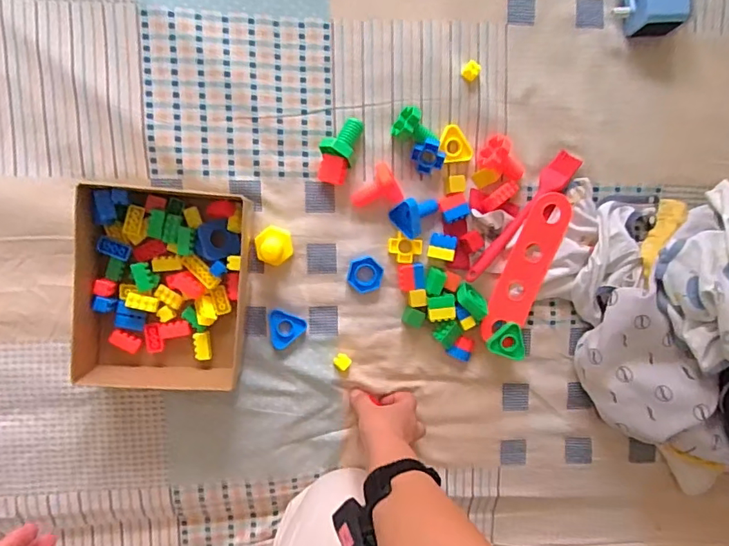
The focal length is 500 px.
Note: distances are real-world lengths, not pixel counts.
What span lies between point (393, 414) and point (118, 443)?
0.339 meters

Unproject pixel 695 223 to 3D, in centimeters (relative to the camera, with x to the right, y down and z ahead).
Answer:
(40.8, -6.2, 61.5)

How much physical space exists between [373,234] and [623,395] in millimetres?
360

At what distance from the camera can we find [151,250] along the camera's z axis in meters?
0.562

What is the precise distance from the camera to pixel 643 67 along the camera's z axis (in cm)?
62.7

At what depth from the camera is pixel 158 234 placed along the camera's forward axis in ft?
1.791

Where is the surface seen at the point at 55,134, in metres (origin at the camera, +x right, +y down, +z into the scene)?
(-0.348, -0.155, 0.560)

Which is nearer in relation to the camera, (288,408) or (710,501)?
(288,408)

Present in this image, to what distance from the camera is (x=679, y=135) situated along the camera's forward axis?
64.2 cm

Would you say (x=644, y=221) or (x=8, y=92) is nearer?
(x=8, y=92)

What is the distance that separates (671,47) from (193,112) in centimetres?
59.2

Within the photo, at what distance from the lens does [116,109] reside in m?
0.559

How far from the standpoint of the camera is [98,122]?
0.561m

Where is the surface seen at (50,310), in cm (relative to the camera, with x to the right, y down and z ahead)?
(-36.6, 4.3, 58.0)

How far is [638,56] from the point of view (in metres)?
0.625

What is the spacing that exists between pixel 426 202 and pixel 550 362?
0.266 m

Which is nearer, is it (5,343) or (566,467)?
(5,343)

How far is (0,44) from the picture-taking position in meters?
0.539

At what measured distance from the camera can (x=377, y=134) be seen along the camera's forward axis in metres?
0.606

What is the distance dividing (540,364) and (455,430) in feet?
0.463

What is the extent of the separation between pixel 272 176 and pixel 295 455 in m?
0.349
